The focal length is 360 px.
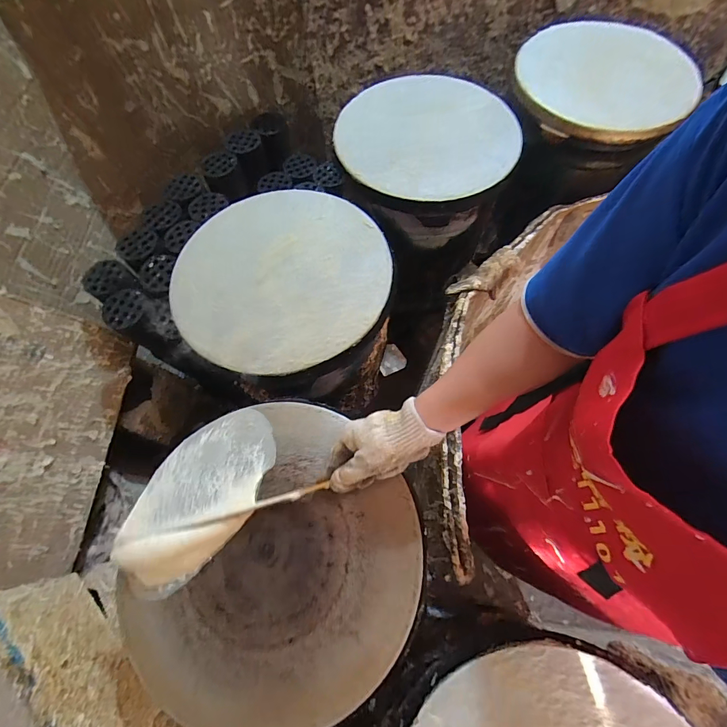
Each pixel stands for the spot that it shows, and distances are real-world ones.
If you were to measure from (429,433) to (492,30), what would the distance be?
134.0 centimetres

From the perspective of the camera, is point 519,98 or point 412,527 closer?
point 412,527

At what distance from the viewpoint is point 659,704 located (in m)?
0.40

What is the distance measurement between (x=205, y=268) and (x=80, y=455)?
2.052 feet

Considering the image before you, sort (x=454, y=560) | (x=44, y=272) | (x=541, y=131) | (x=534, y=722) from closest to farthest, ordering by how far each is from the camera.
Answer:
(x=534, y=722) < (x=454, y=560) < (x=541, y=131) < (x=44, y=272)

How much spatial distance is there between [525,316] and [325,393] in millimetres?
451

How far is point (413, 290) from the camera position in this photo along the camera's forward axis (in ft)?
3.36

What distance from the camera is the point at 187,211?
3.025 ft

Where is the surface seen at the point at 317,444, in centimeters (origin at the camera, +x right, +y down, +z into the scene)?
(-6.6, 11.5, 51.5)

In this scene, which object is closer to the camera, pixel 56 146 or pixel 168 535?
pixel 168 535

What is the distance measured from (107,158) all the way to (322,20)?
825 millimetres

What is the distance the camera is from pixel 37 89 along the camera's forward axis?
962mm

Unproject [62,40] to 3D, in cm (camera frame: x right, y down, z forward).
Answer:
(-77.2, -82.9, 92.9)

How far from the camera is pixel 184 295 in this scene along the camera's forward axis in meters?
0.63

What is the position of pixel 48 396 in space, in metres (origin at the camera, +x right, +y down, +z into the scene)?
(-0.740, 0.078, 0.850)

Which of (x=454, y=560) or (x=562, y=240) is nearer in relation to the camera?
(x=454, y=560)

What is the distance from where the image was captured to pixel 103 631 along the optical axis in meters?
0.59

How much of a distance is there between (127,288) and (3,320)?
0.26m

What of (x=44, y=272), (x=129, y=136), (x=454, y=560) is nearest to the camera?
(x=454, y=560)

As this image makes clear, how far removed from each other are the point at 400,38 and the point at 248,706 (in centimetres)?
164.4

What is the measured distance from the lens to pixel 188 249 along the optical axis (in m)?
0.67

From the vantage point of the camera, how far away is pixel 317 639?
42.6 centimetres

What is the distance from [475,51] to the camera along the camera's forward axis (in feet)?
3.79
